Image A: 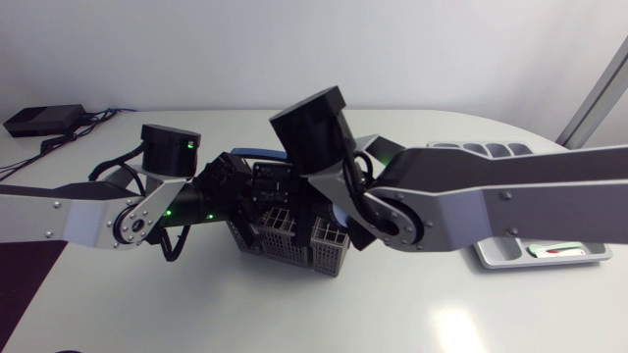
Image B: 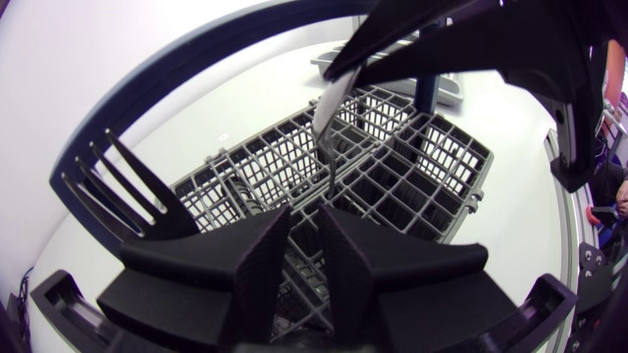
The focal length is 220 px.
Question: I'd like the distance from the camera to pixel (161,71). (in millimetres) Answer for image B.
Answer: roughly 61 millimeters

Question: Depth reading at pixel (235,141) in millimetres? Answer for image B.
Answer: roughly 393 millimeters

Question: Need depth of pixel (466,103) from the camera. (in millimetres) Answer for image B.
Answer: roughly 385 millimeters

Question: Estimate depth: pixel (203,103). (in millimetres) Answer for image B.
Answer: roughly 558 millimeters

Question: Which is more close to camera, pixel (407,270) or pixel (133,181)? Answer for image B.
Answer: pixel (407,270)

